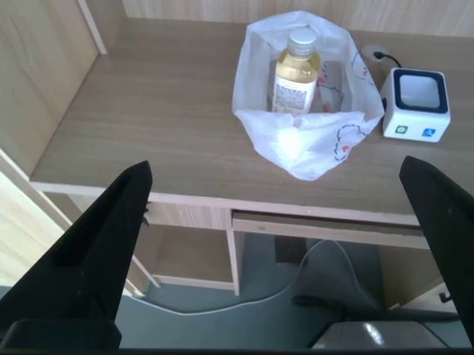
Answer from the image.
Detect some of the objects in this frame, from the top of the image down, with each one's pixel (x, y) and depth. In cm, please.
- clear bottle: [298, 66], 45.9 cm
- white plastic bag: [307, 146], 45.9 cm

